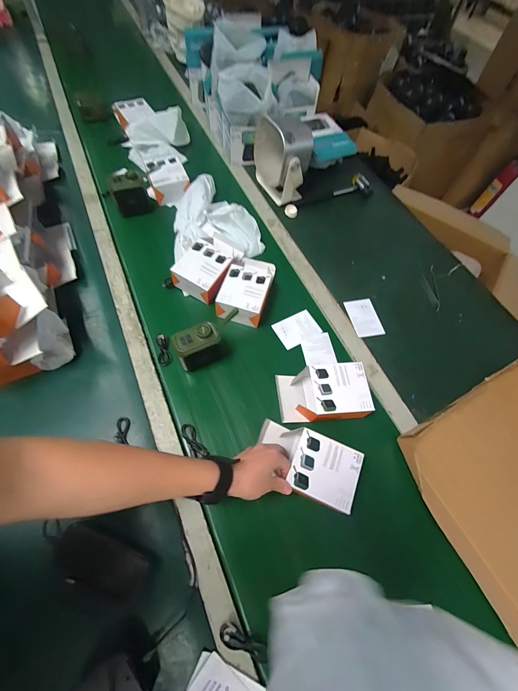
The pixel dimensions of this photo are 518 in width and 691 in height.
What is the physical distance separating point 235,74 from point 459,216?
107.4cm

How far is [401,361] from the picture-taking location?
0.65m

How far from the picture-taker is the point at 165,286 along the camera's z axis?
2.226 ft

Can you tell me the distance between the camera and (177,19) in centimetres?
101.0

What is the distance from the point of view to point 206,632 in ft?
1.35

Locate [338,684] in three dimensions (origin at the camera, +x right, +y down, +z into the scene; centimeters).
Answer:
(3.7, 15.7, 13.1)

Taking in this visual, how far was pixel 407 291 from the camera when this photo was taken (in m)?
0.72

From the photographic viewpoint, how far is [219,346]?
626mm

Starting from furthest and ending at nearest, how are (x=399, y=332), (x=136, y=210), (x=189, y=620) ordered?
(x=136, y=210) → (x=399, y=332) → (x=189, y=620)

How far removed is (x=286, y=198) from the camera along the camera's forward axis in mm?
804

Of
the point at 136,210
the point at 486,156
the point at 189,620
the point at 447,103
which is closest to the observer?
the point at 189,620

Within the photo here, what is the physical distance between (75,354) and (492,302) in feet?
3.27

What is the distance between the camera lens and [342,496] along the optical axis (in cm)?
45.3

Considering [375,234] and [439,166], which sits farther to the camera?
[439,166]

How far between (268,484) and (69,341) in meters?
0.48

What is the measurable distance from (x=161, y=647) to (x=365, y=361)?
1.906 feet

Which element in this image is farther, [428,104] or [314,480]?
[428,104]

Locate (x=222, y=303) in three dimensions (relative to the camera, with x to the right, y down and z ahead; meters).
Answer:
(-0.078, -0.089, 0.602)

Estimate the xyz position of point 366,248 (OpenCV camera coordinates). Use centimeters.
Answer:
(28.5, -25.7, 75.0)

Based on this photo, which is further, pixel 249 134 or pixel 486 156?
pixel 486 156

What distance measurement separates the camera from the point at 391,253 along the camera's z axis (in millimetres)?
748

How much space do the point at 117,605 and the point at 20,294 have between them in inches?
20.33

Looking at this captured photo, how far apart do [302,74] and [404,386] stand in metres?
0.95
